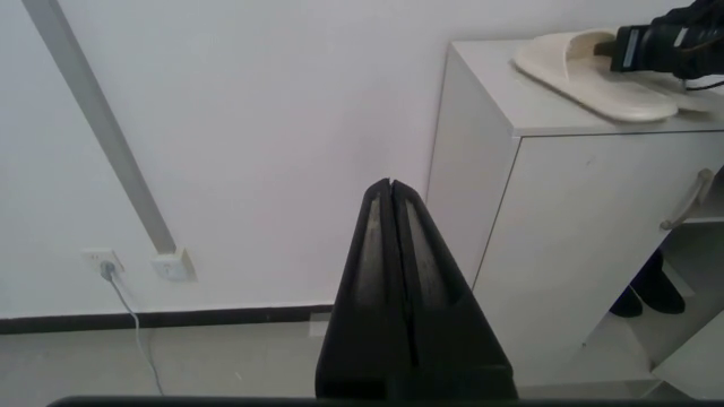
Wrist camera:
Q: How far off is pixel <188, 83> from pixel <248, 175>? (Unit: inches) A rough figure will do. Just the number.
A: 8
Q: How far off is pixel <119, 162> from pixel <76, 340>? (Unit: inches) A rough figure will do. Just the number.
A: 27
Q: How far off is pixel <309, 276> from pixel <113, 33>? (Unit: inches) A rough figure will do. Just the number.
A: 25
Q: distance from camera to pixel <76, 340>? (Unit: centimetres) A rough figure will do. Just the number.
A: 103
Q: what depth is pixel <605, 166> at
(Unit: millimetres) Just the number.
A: 395
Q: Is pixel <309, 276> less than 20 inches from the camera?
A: no
